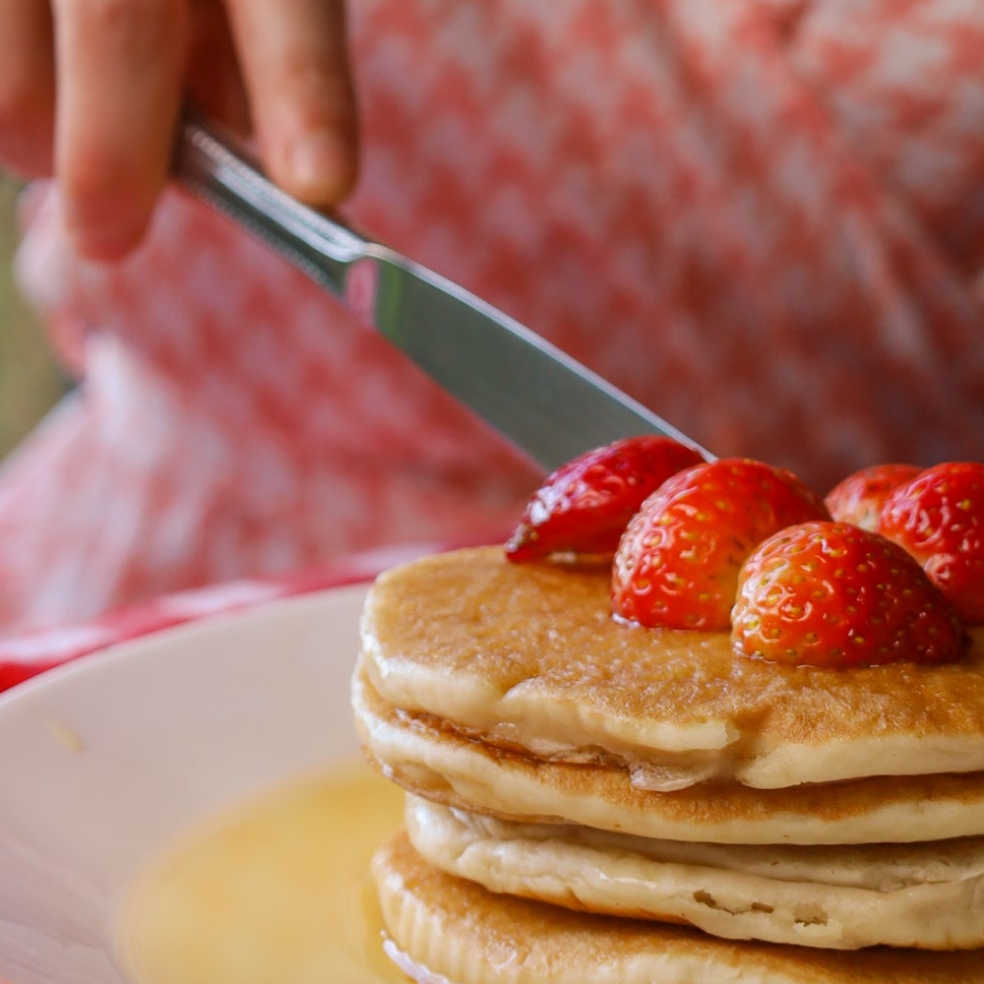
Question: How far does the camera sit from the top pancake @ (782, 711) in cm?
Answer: 42.6 centimeters

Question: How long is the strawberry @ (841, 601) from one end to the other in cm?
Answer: 2.9 centimeters

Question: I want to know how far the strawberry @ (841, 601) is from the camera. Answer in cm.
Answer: 43.6 centimeters

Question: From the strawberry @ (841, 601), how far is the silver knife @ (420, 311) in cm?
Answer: 10.9 centimeters

